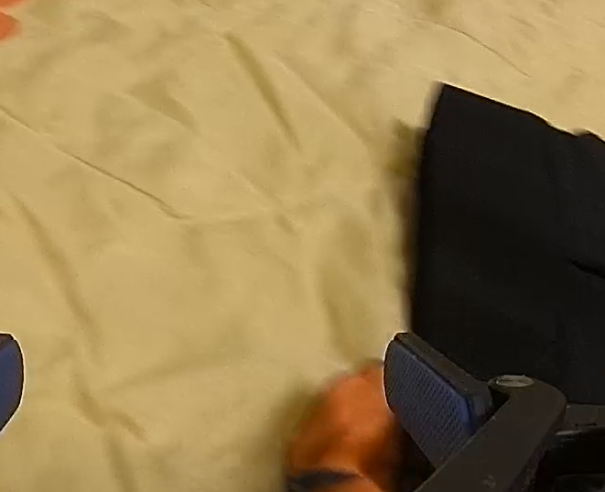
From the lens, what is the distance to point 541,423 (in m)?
0.092

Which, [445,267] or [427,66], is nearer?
[445,267]

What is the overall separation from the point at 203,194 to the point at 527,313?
117 mm

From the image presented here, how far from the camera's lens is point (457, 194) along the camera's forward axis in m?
0.231

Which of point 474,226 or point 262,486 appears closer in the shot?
point 262,486

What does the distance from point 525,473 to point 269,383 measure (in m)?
0.115

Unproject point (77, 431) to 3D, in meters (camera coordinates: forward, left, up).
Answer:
(0.168, 0.058, -0.050)

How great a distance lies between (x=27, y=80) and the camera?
25.5 cm

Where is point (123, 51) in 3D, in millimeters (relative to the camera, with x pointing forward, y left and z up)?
(282, 78, 85)

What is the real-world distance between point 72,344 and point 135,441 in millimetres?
35

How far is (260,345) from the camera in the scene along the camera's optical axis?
198 millimetres

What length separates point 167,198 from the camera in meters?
0.230

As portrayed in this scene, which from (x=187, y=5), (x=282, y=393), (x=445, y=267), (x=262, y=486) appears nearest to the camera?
(x=262, y=486)

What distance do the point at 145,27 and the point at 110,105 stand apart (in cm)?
6.2

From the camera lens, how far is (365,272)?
224 millimetres

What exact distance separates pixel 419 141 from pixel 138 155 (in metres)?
0.106

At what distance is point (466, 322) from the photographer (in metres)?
0.209

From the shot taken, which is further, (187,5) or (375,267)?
(187,5)

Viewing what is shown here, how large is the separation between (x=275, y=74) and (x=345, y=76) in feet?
0.108

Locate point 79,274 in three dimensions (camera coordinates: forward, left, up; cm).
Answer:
(20.1, 6.8, -0.9)

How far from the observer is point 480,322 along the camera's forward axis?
210 mm

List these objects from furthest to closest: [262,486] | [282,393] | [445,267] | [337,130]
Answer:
[337,130], [445,267], [282,393], [262,486]

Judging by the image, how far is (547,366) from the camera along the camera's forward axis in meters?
0.203
